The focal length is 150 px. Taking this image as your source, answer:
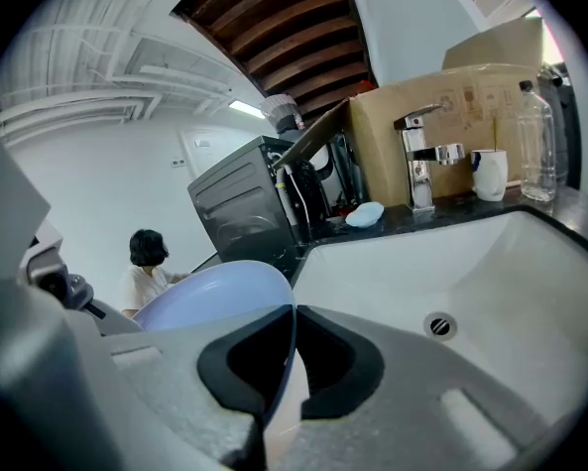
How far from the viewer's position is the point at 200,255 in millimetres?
1904

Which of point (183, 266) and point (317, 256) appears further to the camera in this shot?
point (183, 266)

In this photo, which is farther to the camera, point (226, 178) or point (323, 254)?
point (226, 178)

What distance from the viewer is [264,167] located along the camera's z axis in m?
0.490

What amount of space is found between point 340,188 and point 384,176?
1086mm

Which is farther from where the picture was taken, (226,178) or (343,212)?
(343,212)

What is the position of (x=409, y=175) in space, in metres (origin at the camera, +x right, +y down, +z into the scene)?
(0.209, -0.110, 0.222)

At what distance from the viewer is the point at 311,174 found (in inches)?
33.24

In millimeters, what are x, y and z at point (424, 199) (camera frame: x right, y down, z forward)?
(240, -65, 220)

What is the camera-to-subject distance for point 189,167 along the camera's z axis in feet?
6.009

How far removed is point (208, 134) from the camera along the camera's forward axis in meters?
2.105

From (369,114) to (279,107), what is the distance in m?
1.401

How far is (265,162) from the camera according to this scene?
486 millimetres

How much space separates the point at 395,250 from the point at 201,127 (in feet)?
10.099

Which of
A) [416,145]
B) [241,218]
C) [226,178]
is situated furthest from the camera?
[241,218]

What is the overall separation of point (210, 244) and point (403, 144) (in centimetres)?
236.7

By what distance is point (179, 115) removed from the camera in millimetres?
1602

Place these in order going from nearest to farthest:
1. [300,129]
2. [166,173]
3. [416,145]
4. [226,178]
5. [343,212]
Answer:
[416,145] → [226,178] → [343,212] → [300,129] → [166,173]

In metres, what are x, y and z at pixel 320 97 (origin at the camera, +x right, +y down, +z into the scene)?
(0.324, -1.686, 1.435)

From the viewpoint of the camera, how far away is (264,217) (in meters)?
0.585

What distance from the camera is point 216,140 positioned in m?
2.256

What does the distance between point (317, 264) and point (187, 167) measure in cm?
244.3

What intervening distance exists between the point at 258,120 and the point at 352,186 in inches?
139.01
